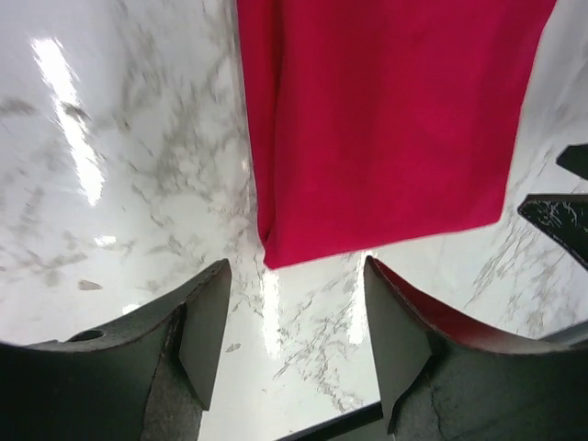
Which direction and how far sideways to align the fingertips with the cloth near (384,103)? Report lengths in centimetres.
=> 4.6 cm to the right.
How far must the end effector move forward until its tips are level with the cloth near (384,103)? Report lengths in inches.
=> 3.3 in.
